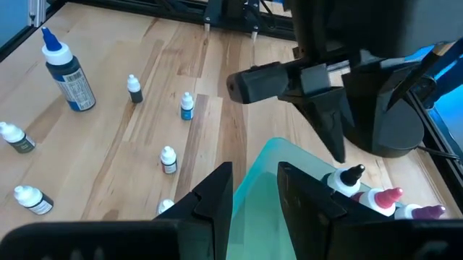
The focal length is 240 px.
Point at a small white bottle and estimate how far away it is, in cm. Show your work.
Location: (32, 199)
Endpoints: (14, 188), (50, 209)
Size in pixels = √((50 - 14)² + (209 - 188)²) = 42 px
Real size ≈ 4.4 cm
Depth = focal length · real size / size in pixels = 240 · 4.4 / 42 = 25.1 cm
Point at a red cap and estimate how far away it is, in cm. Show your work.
Location: (386, 198)
Endpoints: (376, 202), (401, 194)
Size in pixels = √((401 - 376)² + (202 - 194)²) = 26 px
Real size ≈ 2.2 cm
Depth = focal length · real size / size in pixels = 240 · 2.2 / 26 = 20.3 cm
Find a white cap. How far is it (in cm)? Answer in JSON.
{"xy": [134, 87], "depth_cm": 34.7}
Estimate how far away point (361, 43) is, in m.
0.144
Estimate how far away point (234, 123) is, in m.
0.376
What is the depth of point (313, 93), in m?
0.172
